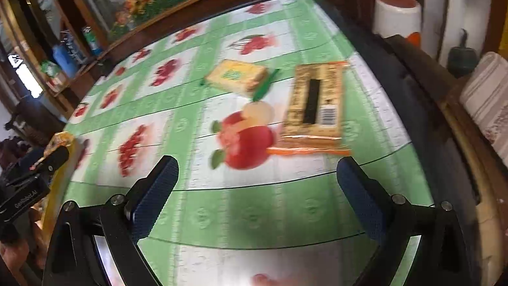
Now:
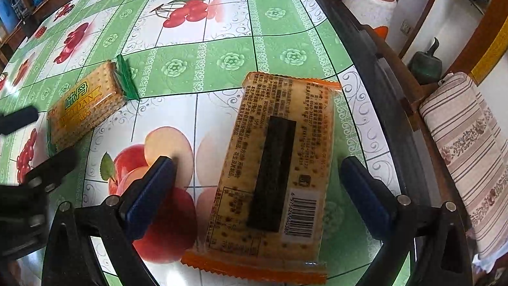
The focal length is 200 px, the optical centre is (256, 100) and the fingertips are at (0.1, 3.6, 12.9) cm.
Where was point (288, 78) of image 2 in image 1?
[317, 63]
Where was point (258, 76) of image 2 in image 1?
[302, 65]
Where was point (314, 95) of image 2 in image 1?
[331, 68]
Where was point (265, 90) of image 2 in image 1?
[306, 70]
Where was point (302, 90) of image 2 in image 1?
[325, 67]
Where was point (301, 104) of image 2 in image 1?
[324, 72]
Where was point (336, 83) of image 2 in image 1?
[343, 61]
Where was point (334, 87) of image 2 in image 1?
[343, 63]
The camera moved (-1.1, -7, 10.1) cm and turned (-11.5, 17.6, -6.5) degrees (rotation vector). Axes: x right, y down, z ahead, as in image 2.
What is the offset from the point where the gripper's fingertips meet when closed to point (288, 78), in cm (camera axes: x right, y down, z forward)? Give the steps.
Same point in image 1: (317, 63)
Lens distortion: small
Corrected for the turn = (317, 63) rotated by (11.5, -17.6, 6.5) degrees = (261, 26)
Parallax in y = 26 - 78 = -52 px
Pixels from centre = 26 - 100 = -74 px
Depth = (focal length * move down - pixels from centre * move ahead) / parallax = (200 * (-7) - (-74) * 10.1) / (-52) = (-1400 - (-747.4)) / (-52) = -652.6 / (-52) = 12.6 cm
Right of the camera = (x - centre x) * depth / focal length = (288 - 256) * 12.6 / 200 = 2.0 cm
Down from the camera = (y - centre y) * depth / focal length = (78 - 100) * 12.6 / 200 = -1.4 cm
From the fingertips = (right, down, depth) - fingertips = (2.0, -1.4, 12.6) - (0.1, 3.6, 12.9) = (1.9, -5.0, -0.3) cm
Between the fingers? no
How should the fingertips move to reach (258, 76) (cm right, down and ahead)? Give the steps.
Same point in image 1: (302, 65)
Lens distortion: small
Corrected for the turn = (302, 65) rotated by (11.5, -17.6, 6.5) degrees = (247, 25)
Parallax in y = 25 - 76 = -51 px
Pixels from centre = 25 - 100 = -75 px
Depth = (focal length * move down - pixels from centre * move ahead) / parallax = (200 * (-7) - (-75) * 10.1) / (-51) = (-1400 - (-757.5)) / (-51) = -642.5 / (-51) = 12.6 cm
Right of the camera = (x - centre x) * depth / focal length = (258 - 256) * 12.6 / 200 = 0.1 cm
Down from the camera = (y - centre y) * depth / focal length = (76 - 100) * 12.6 / 200 = -1.5 cm
From the fingertips = (right, down, depth) - fingertips = (0.1, -1.5, 12.6) - (0.1, 3.6, 12.9) = (0.0, -5.1, -0.3) cm
Between the fingers? no
